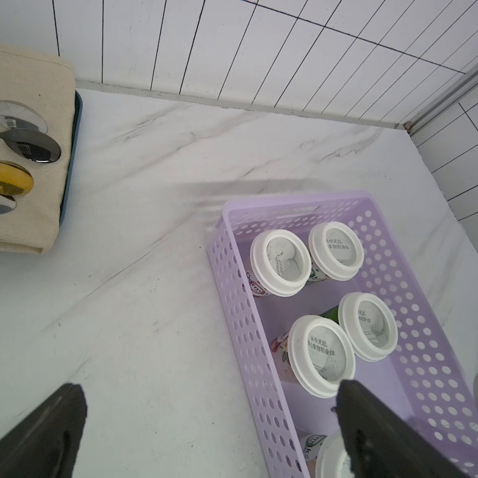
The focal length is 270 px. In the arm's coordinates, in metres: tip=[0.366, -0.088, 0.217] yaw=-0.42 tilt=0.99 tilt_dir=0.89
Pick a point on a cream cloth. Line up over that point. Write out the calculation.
Cream cloth: at (6, 65)
Going straight down, the gripper lands at: (127, 389)
Error right in the image: about -0.186 m
Error up in the image: about 0.322 m
Image right, in the arm's axes = (cos(yaw), sin(yaw)) = (cos(-0.42), sin(-0.42)) = (0.913, -0.408)
Image up, in the arm's axes = (-sin(yaw), cos(yaw)) = (0.408, 0.913)
Move = error right * image right + error up * image up = -0.186 * (0.913, -0.408) + 0.322 * (0.408, 0.913) = (-0.038, 0.370) m
Target = tip + move = (0.366, -0.088) + (-0.038, 0.370) = (0.328, 0.282) m
Distance to move = sqrt((-0.038)^2 + 0.370^2) = 0.372 m
Lined up before the move (within 0.02 m)? 0.372 >= 0.02, so no
